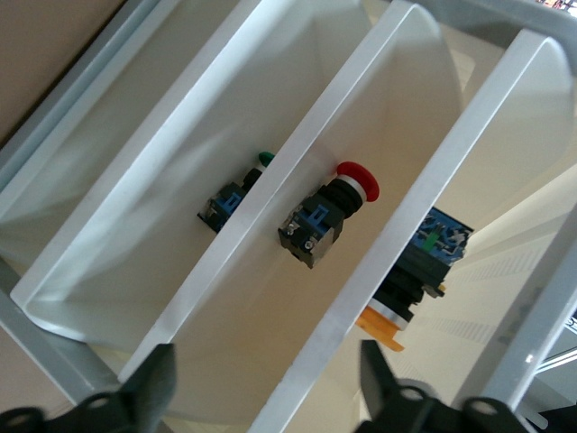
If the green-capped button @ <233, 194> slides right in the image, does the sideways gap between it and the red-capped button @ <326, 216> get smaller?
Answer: Yes
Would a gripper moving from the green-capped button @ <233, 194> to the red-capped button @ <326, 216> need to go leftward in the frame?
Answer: No
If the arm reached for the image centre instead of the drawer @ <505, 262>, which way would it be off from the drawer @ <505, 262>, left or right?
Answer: Left
